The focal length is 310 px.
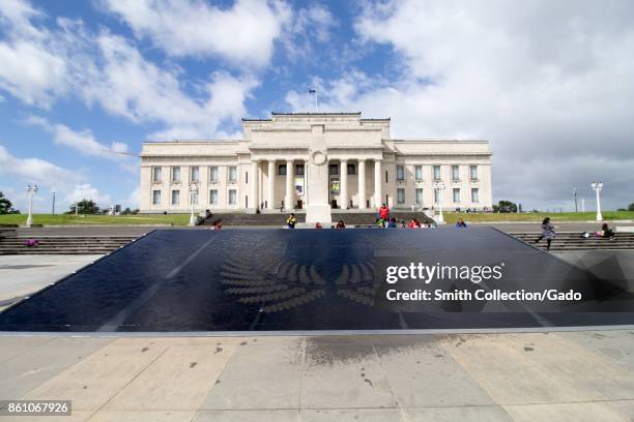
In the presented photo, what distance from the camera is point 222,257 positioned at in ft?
23.9

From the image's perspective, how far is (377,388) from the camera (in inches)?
131

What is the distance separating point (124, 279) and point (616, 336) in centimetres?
874

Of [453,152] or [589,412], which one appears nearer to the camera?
[589,412]

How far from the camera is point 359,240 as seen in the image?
8.11 metres

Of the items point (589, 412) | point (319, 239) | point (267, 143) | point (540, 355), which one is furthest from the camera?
point (267, 143)

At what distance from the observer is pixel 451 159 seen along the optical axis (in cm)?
6562

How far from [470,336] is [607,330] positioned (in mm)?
2438

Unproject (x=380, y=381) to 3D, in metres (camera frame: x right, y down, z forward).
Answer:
(0.71, 1.90, 3.48)

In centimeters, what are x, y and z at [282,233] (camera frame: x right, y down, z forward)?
(-98, 63, 883)

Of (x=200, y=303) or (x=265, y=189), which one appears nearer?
(x=200, y=303)

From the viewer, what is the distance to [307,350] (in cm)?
436

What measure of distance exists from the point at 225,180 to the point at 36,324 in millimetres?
62881

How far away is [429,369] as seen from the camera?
148 inches

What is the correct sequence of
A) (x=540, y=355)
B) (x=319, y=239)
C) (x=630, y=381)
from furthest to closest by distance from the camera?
(x=319, y=239), (x=540, y=355), (x=630, y=381)

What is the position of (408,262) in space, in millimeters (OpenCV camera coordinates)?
(1892, 1058, 6430)

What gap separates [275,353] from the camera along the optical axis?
4.27 m

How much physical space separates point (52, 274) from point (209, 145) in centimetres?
5748

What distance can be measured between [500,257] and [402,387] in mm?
4600

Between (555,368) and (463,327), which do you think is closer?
(555,368)

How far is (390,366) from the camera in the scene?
3.83m

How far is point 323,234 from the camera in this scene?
868 cm

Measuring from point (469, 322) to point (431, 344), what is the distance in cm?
128
